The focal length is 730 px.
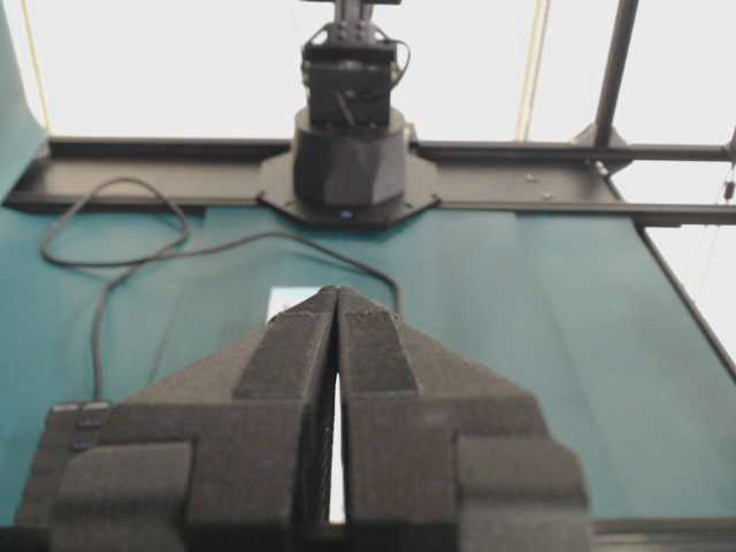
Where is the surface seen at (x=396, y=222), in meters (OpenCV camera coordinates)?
(0.042, -0.052, 0.755)

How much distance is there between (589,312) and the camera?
0.641m

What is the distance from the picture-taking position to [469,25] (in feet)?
3.769

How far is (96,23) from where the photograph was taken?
3.653ft

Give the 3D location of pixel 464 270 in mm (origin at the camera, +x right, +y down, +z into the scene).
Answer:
(103, -2, 696)

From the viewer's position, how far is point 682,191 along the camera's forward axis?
102.6 cm

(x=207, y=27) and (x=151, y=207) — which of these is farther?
(x=207, y=27)

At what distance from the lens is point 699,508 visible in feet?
1.494

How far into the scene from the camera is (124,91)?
1.176 meters

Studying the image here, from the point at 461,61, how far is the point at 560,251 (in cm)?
55.1

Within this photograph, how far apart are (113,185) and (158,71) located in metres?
0.390

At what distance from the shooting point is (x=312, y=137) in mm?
721

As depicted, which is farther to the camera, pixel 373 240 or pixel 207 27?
pixel 207 27

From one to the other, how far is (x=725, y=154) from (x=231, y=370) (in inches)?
39.76

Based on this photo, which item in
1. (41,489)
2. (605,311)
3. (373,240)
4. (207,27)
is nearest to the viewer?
(41,489)

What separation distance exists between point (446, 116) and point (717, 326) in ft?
2.266

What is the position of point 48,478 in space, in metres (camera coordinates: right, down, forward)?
(-0.188, 0.127, 0.448)

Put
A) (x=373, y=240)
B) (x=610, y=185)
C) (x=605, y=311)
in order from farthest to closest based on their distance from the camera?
1. (x=610, y=185)
2. (x=373, y=240)
3. (x=605, y=311)

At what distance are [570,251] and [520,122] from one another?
1.846 feet

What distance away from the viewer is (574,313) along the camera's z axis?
2.096 feet

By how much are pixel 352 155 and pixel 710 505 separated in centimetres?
43.3

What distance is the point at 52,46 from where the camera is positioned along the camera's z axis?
113.0 cm

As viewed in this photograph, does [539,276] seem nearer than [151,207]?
Yes
